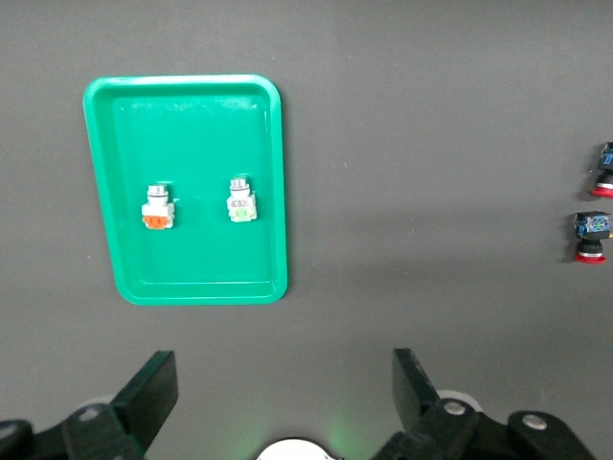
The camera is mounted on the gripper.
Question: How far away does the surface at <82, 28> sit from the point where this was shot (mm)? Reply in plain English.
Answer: The surface at <82, 28> appears at a camera distance of 494 millimetres.

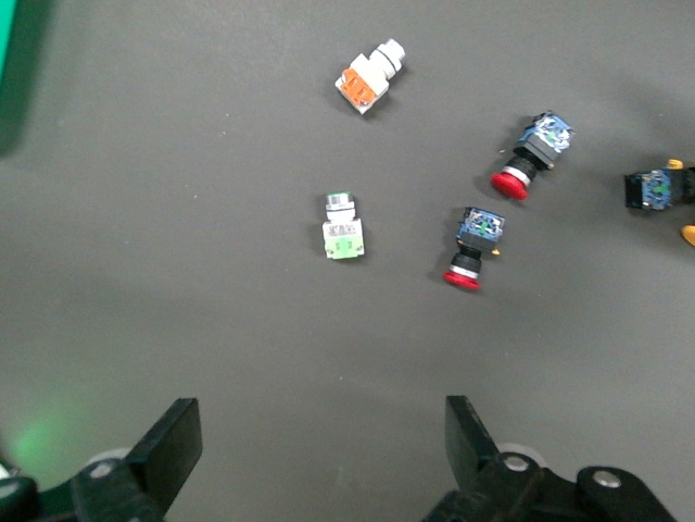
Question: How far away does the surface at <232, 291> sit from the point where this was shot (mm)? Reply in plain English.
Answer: The surface at <232, 291> appears at a camera distance of 447 millimetres.

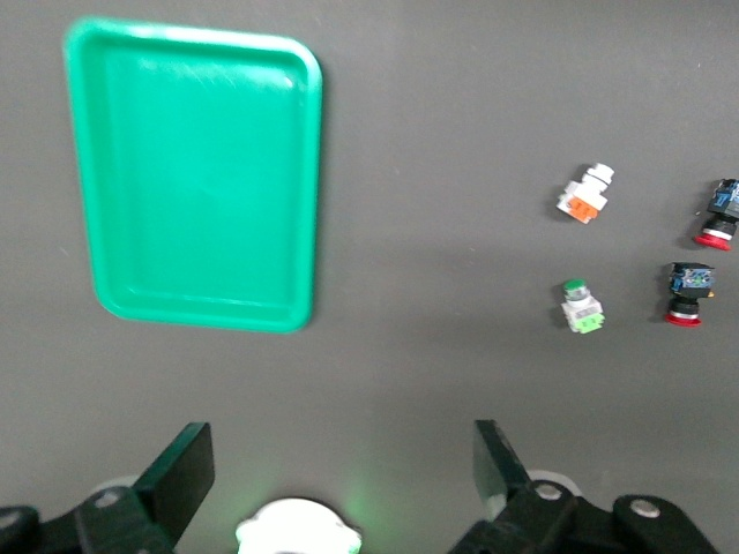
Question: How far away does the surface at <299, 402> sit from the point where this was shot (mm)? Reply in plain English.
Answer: The surface at <299, 402> appears at a camera distance of 630 millimetres.

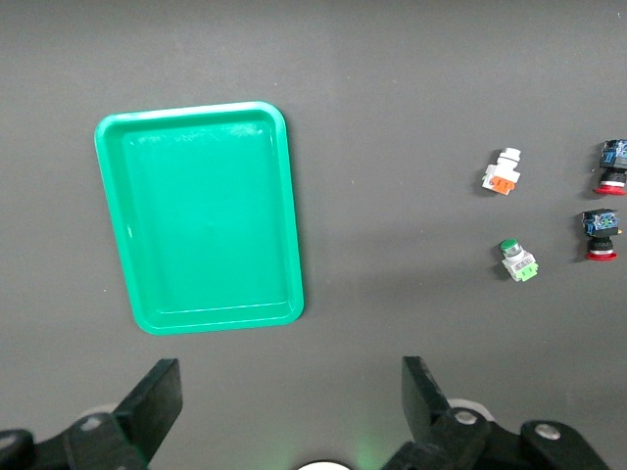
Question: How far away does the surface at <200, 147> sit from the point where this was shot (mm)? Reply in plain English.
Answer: The surface at <200, 147> appears at a camera distance of 553 millimetres.

